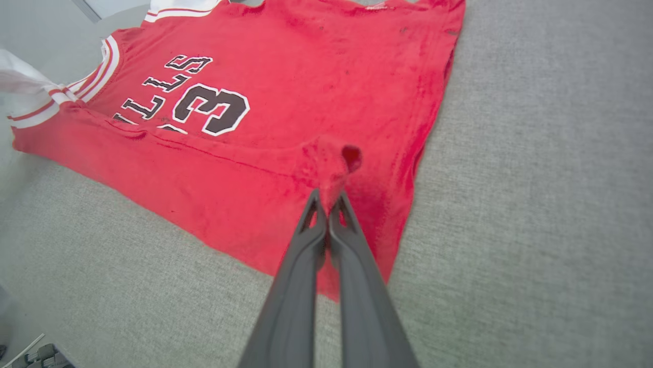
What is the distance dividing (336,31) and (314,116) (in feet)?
0.329

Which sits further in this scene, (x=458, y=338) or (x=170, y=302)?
(x=170, y=302)

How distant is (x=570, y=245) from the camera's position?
0.381 feet

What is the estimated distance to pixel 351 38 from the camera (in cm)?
21.8

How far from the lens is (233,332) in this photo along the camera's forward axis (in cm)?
14.0

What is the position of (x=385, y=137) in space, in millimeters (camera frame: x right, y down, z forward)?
(39, -28, 161)

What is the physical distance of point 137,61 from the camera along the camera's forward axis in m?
0.303

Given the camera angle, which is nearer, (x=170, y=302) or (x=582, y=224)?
(x=582, y=224)

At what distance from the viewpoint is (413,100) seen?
6.62 inches

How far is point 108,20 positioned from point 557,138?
73.3 centimetres

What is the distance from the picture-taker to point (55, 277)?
0.196 m

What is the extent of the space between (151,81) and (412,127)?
280 millimetres

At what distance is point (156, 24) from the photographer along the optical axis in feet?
1.111

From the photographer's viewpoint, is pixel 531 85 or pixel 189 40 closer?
pixel 531 85

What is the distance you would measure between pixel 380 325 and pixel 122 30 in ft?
1.573

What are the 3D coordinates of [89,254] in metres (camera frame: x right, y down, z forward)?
(-0.189, 0.059, 0.192)

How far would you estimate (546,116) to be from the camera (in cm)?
14.7

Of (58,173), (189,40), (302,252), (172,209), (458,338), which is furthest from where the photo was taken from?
(189,40)

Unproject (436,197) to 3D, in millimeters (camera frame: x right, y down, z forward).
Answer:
(63, 9, 140)

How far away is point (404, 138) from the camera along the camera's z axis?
0.156 meters

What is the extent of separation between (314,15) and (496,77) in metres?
0.173

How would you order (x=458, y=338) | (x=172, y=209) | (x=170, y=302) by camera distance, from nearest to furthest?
(x=458, y=338) → (x=170, y=302) → (x=172, y=209)

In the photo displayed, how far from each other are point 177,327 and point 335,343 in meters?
0.101
